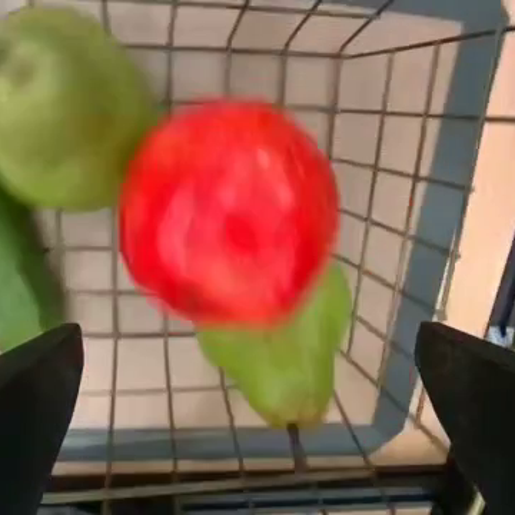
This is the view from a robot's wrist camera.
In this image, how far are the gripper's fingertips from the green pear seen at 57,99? 11.1 cm
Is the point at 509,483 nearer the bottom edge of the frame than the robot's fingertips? yes
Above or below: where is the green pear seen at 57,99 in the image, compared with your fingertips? above
